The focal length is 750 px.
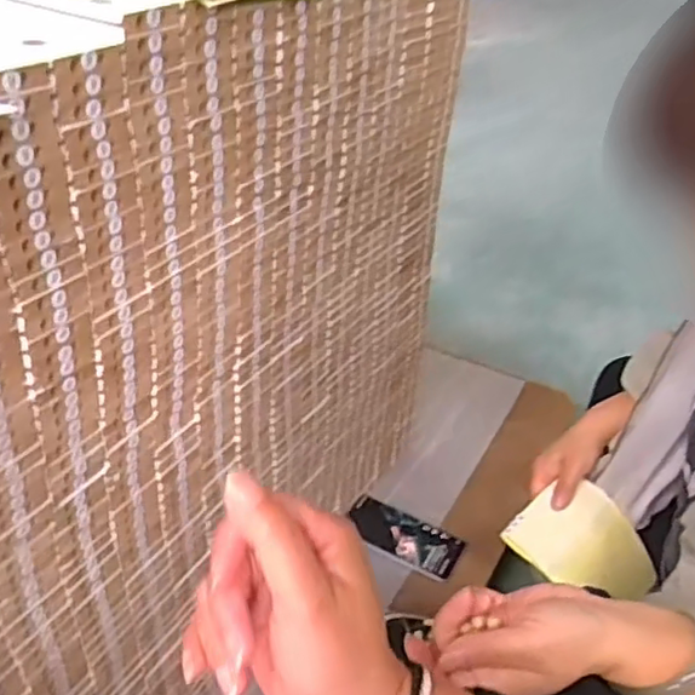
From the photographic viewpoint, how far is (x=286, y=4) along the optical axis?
53.2 centimetres

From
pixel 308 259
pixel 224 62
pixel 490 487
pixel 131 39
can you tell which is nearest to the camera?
pixel 131 39

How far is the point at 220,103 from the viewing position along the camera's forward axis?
513mm

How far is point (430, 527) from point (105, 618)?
538 mm

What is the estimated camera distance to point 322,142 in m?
0.649

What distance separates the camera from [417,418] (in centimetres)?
119.7

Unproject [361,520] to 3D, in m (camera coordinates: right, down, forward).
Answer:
(0.020, 0.244, 1.065)

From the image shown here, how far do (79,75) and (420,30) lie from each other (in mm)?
431

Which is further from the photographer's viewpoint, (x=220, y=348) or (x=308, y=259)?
(x=308, y=259)

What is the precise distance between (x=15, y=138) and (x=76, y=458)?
8.78 inches

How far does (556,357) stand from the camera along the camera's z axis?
5.661 feet

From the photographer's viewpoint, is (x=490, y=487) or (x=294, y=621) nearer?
(x=294, y=621)

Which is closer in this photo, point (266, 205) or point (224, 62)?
point (224, 62)

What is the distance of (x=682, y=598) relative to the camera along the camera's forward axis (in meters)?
0.663

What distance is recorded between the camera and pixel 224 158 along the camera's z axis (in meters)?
0.537

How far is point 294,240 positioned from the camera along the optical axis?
665 mm

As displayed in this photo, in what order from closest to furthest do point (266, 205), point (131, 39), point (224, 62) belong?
1. point (131, 39)
2. point (224, 62)
3. point (266, 205)

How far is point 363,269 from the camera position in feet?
2.696

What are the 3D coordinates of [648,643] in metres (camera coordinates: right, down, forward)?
(0.184, 0.181, 0.457)

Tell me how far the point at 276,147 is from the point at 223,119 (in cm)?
7.7

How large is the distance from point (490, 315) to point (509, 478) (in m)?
1.080

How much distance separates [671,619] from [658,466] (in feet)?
1.226

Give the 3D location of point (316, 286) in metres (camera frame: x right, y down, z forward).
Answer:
(-0.030, -0.060, 0.738)
